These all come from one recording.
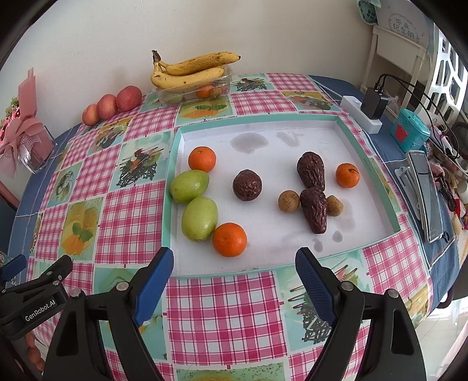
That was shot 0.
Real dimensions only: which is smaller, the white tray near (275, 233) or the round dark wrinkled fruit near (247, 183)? The round dark wrinkled fruit
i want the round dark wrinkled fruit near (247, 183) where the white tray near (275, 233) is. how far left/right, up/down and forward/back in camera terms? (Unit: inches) Right by 1.3 in; down by 2.2 in; back by 0.0 in
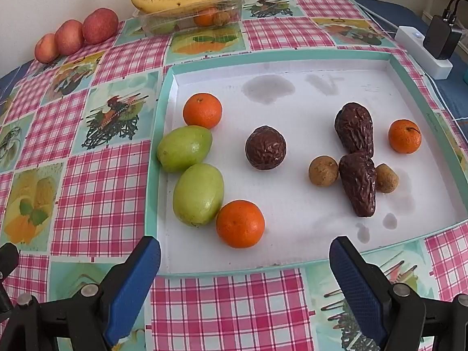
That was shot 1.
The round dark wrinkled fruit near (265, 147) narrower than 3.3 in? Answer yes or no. Yes
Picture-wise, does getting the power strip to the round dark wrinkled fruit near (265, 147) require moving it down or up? Down
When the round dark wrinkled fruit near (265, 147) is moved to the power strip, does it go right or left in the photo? Right
